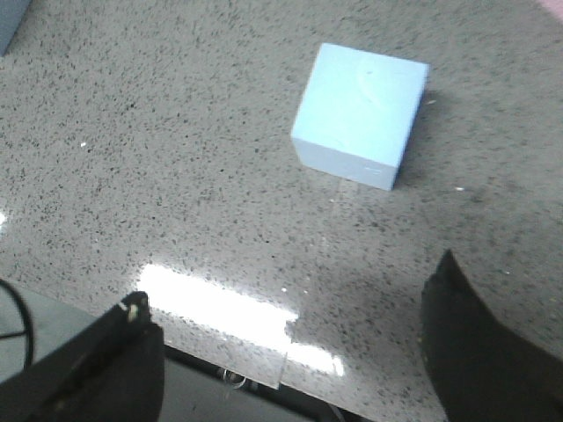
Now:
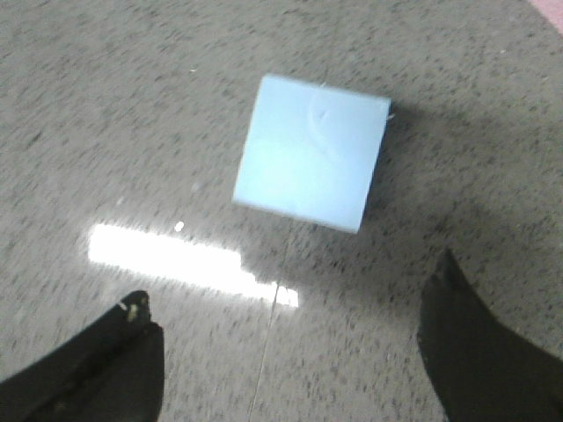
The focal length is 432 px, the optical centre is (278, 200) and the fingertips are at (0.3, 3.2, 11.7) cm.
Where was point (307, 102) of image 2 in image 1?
[358, 62]
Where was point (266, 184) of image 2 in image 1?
[319, 125]
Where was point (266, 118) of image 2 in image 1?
[323, 71]
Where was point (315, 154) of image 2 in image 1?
[362, 103]
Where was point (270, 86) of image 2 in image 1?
[328, 49]
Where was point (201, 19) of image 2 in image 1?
[273, 22]
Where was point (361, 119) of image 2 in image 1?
[402, 77]
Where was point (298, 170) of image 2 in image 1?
[346, 115]
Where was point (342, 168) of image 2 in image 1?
[384, 115]
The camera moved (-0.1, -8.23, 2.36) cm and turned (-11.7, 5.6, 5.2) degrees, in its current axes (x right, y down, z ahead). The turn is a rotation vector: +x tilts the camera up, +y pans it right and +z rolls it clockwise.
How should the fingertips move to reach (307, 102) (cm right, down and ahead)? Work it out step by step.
Match in image 1: (358, 62)
Lens distortion: small
Corrected for the turn = (358, 62) rotated by (11.7, -5.6, -5.2) degrees = (302, -47)
Disparity in y = -47 - 102 = -149 px
Pixels from centre = -47 - 200 = -247 px
Depth = (focal length * move down - pixels from centre * move ahead) / disparity = (432 * (-8.23) - (-247) * 2.36) / (-149) = (-3555.36 - (-582.92)) / (-149) = -2972.44 / (-149) = 19.9 cm
Right of the camera = (x - centre x) * depth / focal length = (307 - 278) * 19.9 / 432 = 1.3 cm
Down from the camera = (y - centre y) * depth / focal length = (102 - 200) * 19.9 / 432 = -4.5 cm
Offset = (right, down, depth) - fingertips = (1.3, -4.5, 19.9) - (0.3, 3.2, 11.7) = (1.0, -7.7, 8.2) cm
Is that point where the fingertips would close? no
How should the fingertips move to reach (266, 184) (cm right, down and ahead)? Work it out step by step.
Match in image 1: (319, 125)
Lens distortion: small
Corrected for the turn = (319, 125) rotated by (11.7, -5.6, -5.2) degrees = (266, 28)
Disparity in y = 28 - 184 = -156 px
Pixels from centre = 28 - 200 = -172 px
Depth = (focal length * move down - pixels from centre * move ahead) / disparity = (432 * (-8.23) - (-172) * 2.36) / (-156) = (-3555.36 - (-405.92)) / (-156) = -3149.44 / (-156) = 20.2 cm
Right of the camera = (x - centre x) * depth / focal length = (266 - 278) * 20.2 / 432 = -0.6 cm
Down from the camera = (y - centre y) * depth / focal length = (184 - 200) * 20.2 / 432 = -0.7 cm
Offset = (right, down, depth) - fingertips = (-0.6, -0.7, 20.2) - (0.3, 3.2, 11.7) = (-0.9, -3.9, 8.5) cm
Is that point where the fingertips would close? no
